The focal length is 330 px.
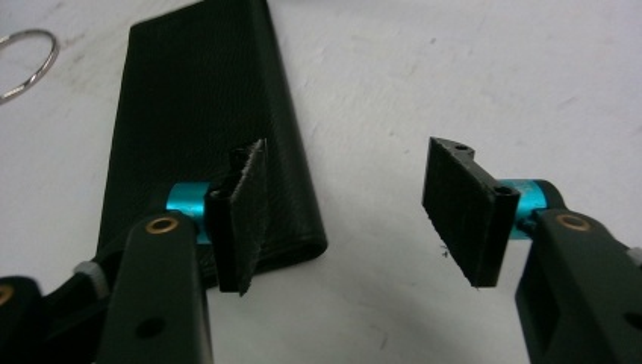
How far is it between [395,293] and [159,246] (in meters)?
0.085

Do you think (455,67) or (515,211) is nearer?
(515,211)

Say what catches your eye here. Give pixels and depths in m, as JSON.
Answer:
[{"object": "black case", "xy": [205, 120], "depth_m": 0.161}]

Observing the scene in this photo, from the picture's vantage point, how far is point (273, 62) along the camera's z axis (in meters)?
0.176

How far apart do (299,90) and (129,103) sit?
0.094m

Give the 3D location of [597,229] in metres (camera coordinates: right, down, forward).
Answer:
(0.057, 0.010, 0.067)

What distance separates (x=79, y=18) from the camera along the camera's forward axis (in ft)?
0.919

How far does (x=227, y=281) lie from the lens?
2.98 inches

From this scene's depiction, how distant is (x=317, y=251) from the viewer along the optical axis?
126 mm

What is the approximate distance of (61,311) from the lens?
0.060 m

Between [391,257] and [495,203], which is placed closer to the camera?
[495,203]

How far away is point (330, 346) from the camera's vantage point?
0.376ft

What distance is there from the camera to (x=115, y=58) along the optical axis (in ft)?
0.775

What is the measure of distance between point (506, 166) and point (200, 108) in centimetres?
14.4

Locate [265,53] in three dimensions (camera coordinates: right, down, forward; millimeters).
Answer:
(-30, -69, 179)

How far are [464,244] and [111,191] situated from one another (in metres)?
0.153

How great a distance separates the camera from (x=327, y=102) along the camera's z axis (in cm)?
17.3

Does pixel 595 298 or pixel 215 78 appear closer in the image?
pixel 595 298
